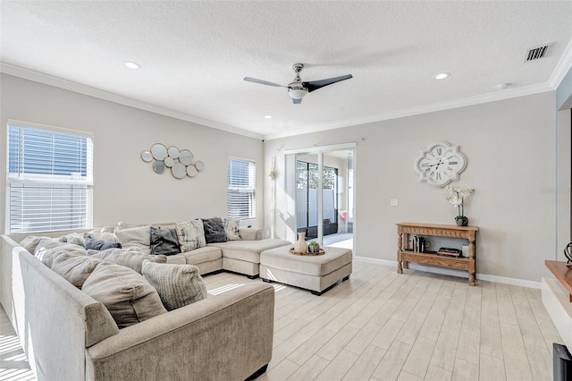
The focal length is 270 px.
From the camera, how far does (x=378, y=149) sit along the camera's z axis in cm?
505

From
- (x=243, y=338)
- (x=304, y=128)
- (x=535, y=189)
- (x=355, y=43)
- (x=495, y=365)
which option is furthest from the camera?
(x=304, y=128)

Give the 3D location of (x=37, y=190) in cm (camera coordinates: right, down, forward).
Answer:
(-311, 1, 338)

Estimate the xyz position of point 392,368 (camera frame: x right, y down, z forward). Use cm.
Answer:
(80, 132, 201)

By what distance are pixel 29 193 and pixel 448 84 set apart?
557cm

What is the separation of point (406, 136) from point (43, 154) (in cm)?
541

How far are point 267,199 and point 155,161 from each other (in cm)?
284

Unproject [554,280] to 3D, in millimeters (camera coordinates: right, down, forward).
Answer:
(3137, 1049, 3143)

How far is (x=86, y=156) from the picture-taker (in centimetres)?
380

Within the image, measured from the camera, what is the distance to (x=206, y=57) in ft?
9.66

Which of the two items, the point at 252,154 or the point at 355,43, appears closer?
the point at 355,43

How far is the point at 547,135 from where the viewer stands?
144 inches

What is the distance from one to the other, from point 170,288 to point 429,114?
4678 millimetres

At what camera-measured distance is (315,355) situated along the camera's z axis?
2.16 m

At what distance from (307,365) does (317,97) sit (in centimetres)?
345

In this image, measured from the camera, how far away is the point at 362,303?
10.4 ft

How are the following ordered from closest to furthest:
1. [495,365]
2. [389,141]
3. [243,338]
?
[243,338] → [495,365] → [389,141]

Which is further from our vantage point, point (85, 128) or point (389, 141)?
point (389, 141)

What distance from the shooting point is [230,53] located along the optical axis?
9.34ft

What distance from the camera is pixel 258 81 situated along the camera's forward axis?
2980 millimetres

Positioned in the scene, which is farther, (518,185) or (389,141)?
(389,141)

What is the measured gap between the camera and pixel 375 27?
7.81ft

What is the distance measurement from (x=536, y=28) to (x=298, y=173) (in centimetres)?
449
